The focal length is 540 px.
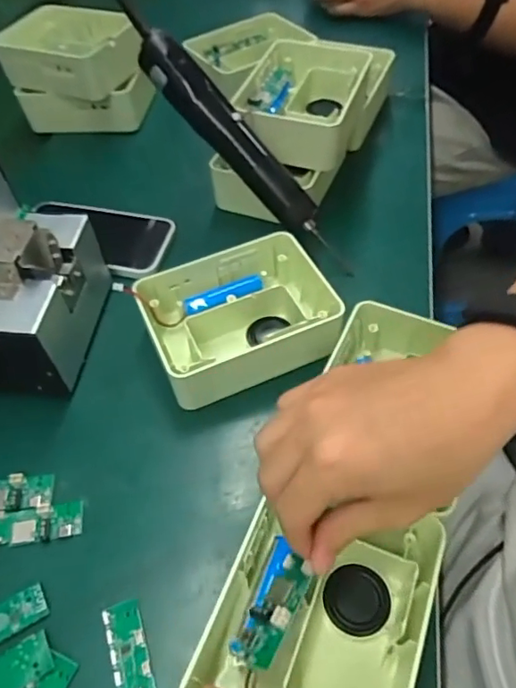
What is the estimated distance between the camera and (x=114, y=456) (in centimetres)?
39.3

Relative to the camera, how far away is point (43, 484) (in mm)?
376

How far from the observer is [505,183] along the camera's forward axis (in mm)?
983

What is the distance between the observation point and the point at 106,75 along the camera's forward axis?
1.907 feet

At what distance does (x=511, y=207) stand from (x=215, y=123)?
2.518 feet

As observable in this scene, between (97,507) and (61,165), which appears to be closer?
(97,507)

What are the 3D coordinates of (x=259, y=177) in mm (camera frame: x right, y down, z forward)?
(1, -142, 459)

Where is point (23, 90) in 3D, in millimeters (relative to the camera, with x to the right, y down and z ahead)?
(-268, -289, 613)

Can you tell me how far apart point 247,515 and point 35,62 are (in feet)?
1.725

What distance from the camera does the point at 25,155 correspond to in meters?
0.651

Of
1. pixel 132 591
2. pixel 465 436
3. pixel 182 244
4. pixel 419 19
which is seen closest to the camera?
pixel 465 436

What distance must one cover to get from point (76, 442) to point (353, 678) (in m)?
0.239

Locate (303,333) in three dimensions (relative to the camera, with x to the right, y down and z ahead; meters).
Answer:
(0.034, -0.007, 0.395)

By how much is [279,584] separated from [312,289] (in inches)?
9.20

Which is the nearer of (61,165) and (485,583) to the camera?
(485,583)

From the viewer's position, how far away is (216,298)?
17.48 inches

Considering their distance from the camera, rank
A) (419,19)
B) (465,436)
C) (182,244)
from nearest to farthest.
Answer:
1. (465,436)
2. (182,244)
3. (419,19)

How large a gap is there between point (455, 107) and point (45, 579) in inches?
36.02

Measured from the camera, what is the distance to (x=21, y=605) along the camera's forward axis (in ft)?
1.068

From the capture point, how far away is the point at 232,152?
18.01 inches

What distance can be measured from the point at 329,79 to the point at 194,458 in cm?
39.8

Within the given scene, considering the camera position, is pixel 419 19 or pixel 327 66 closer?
pixel 327 66

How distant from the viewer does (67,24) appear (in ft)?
2.072
